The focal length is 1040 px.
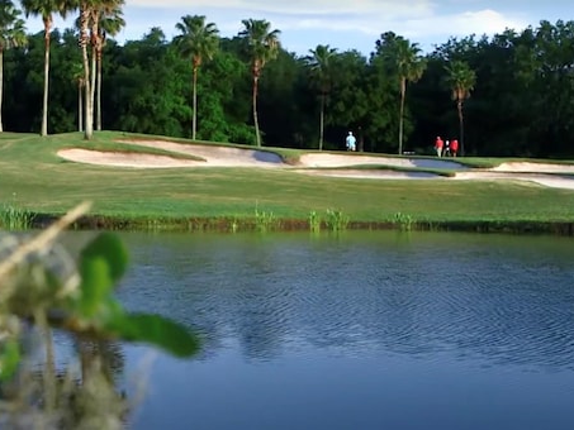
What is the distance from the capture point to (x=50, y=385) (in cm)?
239

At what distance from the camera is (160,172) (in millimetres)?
34500

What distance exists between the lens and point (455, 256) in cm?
2053

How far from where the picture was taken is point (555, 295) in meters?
15.8

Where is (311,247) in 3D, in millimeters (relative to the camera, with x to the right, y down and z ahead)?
(503, 675, 21637)

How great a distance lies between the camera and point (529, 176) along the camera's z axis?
37.7 metres

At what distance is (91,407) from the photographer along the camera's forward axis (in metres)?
2.42

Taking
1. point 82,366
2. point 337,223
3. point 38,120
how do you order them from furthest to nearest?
point 38,120 → point 337,223 → point 82,366

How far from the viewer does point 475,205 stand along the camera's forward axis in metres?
29.8

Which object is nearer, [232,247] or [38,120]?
[232,247]

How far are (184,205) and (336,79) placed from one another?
4915cm

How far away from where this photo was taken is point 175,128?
7574 cm

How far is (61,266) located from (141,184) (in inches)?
1178

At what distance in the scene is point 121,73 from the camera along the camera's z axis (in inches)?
2958

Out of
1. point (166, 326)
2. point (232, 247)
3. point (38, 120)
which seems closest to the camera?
point (166, 326)

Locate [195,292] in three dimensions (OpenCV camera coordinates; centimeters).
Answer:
(-134, 115, 1528)

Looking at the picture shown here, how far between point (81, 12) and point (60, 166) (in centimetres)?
1281

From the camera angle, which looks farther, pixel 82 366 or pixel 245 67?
pixel 245 67

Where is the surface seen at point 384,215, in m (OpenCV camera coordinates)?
(2.61, 0.02, 27.59)

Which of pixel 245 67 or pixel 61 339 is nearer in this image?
pixel 61 339

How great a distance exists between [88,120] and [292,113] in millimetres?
38543

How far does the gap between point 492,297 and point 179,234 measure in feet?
32.9

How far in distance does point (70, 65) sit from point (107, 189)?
45.1 metres
